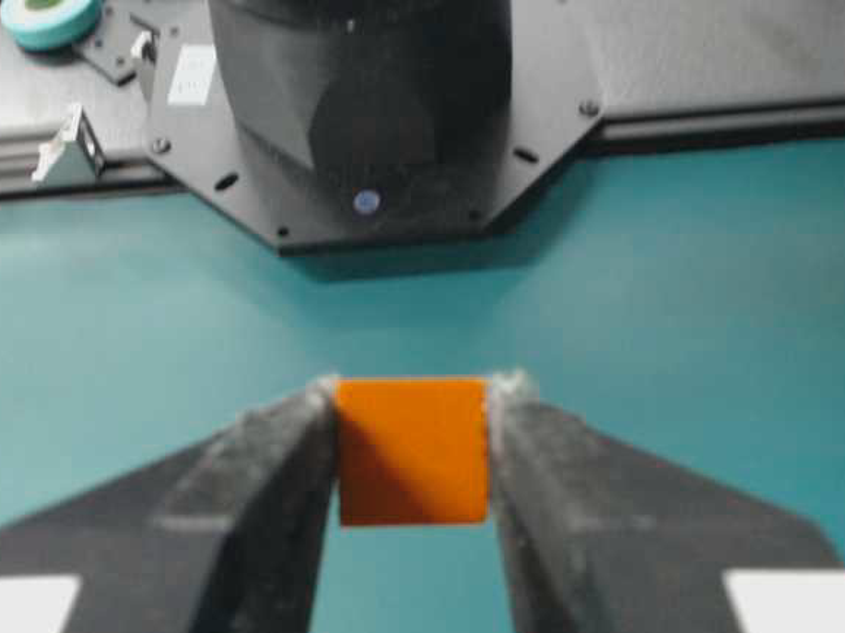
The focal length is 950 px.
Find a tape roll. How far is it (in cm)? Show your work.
Position in the image: (44, 25)
Edges: (3, 25), (94, 25)
Apparent size = 94 - 3 = 91 px
True size ≈ 4.7 cm
Distance = focal length * true size / apparent size = 950 * 4.7 / 91 = 49.1 cm
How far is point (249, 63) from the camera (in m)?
0.388
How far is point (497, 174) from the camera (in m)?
0.409
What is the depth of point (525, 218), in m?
0.423
